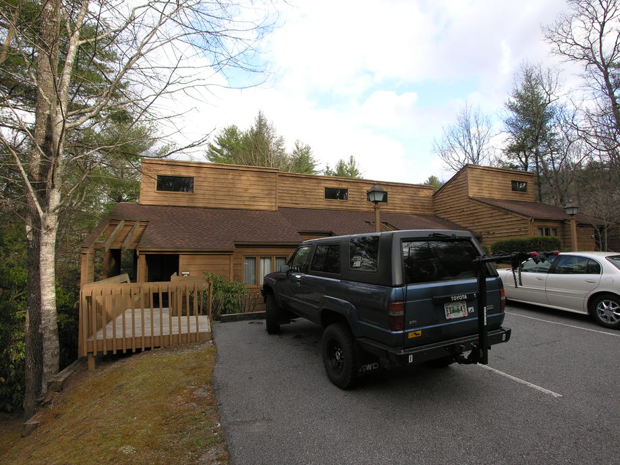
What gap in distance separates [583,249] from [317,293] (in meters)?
19.8

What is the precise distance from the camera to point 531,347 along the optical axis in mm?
5180

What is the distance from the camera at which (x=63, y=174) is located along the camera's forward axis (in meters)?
8.12

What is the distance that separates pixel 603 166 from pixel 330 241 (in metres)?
21.2

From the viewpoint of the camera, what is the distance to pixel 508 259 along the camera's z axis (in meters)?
3.23

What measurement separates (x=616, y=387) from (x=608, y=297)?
3.59 m

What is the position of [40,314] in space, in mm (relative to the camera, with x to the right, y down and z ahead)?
(-5349, 1618, 5973)

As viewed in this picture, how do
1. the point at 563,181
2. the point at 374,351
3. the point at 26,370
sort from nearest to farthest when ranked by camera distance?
the point at 374,351
the point at 26,370
the point at 563,181

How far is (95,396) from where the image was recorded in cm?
428

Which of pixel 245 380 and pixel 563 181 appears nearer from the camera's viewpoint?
pixel 245 380

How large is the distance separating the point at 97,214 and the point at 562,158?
35141 millimetres

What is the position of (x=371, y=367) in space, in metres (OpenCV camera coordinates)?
(0.75, 1.65, 3.70)

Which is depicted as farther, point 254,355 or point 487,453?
point 254,355

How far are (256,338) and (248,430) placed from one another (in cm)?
332

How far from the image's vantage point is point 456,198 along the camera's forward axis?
62.5ft

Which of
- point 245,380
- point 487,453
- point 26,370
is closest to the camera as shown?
point 487,453

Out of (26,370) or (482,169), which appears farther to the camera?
(482,169)

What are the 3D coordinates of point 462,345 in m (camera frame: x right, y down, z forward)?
(1.65, 1.22, 3.25)

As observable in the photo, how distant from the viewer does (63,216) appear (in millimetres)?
13359

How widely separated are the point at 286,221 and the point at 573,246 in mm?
12832

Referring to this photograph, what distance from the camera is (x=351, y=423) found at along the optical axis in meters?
3.03

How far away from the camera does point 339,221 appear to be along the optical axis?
15617 millimetres

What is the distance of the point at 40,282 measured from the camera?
583cm
